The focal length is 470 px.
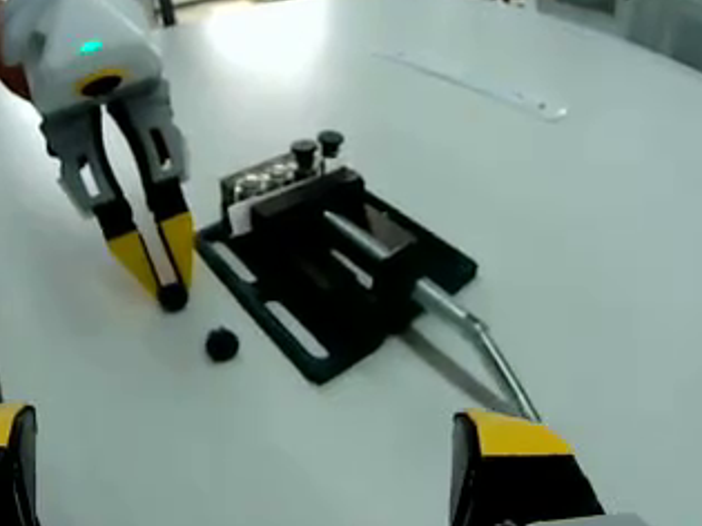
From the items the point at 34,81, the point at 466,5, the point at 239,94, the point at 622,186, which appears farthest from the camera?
the point at 466,5

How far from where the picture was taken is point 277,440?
0.223m

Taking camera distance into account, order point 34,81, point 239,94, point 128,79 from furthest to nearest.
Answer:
point 239,94
point 128,79
point 34,81

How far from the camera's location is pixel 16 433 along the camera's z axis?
0.112 m

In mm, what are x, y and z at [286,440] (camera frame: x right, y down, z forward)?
(-28, 89, 223)

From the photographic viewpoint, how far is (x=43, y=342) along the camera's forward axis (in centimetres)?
24.8

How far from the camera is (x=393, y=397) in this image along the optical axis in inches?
9.69

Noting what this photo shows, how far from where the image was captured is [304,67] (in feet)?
2.003

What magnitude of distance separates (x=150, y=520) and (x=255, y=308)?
13.9 cm

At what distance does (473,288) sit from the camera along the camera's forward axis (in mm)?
309

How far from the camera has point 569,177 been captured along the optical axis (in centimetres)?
41.8

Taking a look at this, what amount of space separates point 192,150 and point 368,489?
1.165 ft

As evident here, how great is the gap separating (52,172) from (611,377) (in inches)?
19.79

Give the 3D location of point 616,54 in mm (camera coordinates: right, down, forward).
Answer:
(549, -366, 763)

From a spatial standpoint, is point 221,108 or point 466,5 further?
point 466,5

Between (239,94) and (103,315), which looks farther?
(239,94)

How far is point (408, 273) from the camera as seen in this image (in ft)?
0.843

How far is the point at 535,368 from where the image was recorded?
0.260m

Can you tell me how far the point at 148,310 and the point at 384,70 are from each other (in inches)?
18.85

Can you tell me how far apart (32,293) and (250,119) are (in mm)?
300

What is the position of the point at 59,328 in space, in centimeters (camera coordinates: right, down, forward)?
(-18.0, 4.8, 25.7)

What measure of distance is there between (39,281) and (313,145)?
0.723ft
